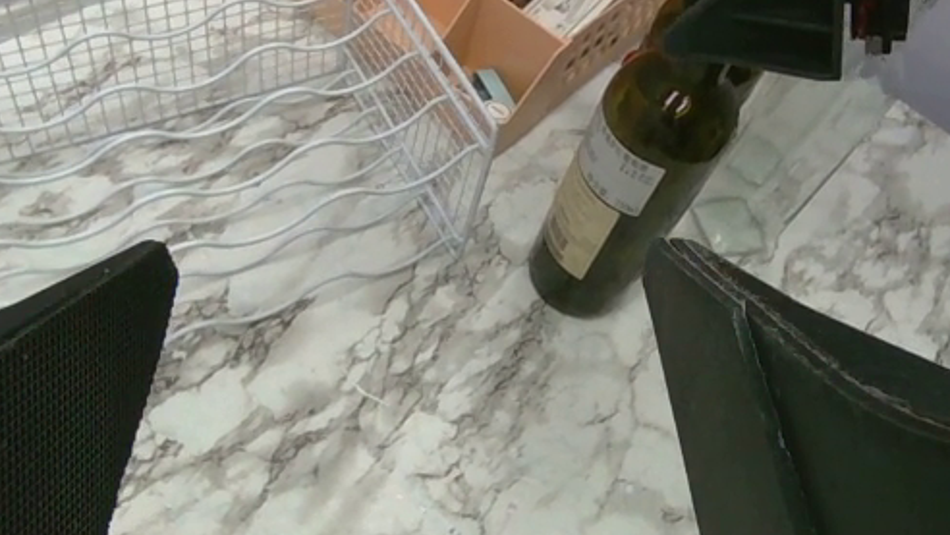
Query: If the gripper shifted slightly left, as seen from its camera, would its distance to the bottle located at (667, 114) become smaller or larger?
Result: larger
Query: To protect a centred gripper from the bottle located at (667, 114), on which side should a bumper pad go, left or right?
Result: right
